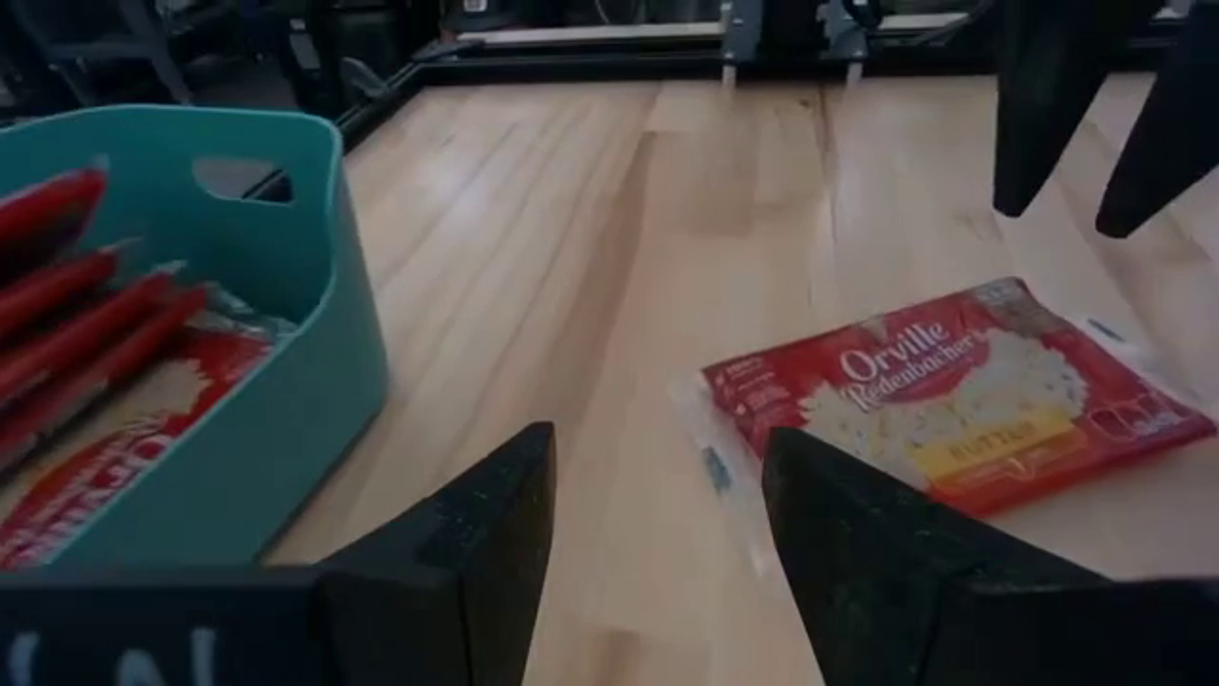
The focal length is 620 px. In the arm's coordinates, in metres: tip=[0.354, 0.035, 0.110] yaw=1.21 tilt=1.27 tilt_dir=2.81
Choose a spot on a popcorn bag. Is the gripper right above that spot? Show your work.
Popcorn bag: at (962, 389)
Going straight down, the gripper lands: below the picture
Gap right in the picture ≈ 0.125 m
Gap up in the picture ≈ 0.118 m
Picture right, in the arm's axes = (cos(yaw), sin(yaw)) = (cos(1.21), sin(1.21)) = (0.353, 0.936)
Picture up, in the arm's axes = (-sin(yaw), cos(yaw)) = (-0.936, 0.353)
Move = gap right × picture right + gap up × picture up = 0.125 × (0.353, 0.936) + 0.118 × (-0.936, 0.353) = (-0.066, 0.159) m
Goal = tip + move = (0.354, 0.035) + (-0.066, 0.159) = (0.288, 0.194) m
Distance to move = √((-0.066)² + 0.159²) = 0.172 m
Lined up (within 0.02 m)? 0.172 ≥ 0.02, so no
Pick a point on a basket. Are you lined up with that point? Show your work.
Basket: at (288, 363)
Going straight down, the gripper lands: below the picture
Gap right in the picture ≈ -0.125 m
Gap up in the picture ≈ 0.087 m
Picture right, in the arm's axes = (cos(yaw), sin(yaw)) = (cos(1.21), sin(1.21)) = (0.353, 0.936)
Picture up, in the arm's axes = (-sin(yaw), cos(yaw)) = (-0.936, 0.353)
Move = gap right × picture right + gap up × picture up = -0.125 × (0.353, 0.936) + 0.087 × (-0.936, 0.353) = (-0.126, -0.086) m
Goal = tip + move = (0.354, 0.035) + (-0.126, -0.086) = (0.228, -0.051) m
Distance to move = √((-0.126)² + (-0.086)²) = 0.153 m
Lined up (within 0.02 m)? 0.153 ≥ 0.02, so no
